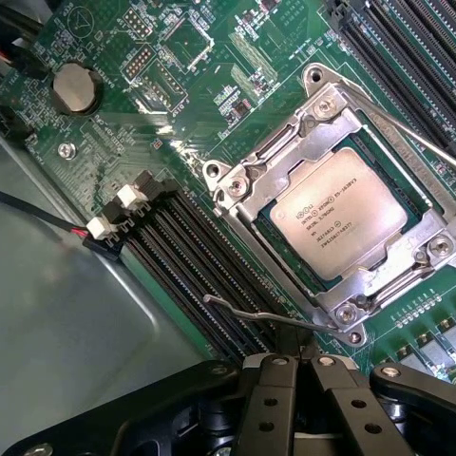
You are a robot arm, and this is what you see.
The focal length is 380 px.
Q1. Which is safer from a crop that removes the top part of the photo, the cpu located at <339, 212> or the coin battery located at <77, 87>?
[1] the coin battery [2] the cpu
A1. 2

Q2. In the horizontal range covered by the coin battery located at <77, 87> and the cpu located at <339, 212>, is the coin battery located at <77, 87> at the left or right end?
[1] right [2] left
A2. 2

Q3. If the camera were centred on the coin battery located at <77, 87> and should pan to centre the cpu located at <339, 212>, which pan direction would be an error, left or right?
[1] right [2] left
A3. 2

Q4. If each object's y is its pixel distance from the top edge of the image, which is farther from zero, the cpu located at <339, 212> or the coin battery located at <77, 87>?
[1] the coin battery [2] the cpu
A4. 2

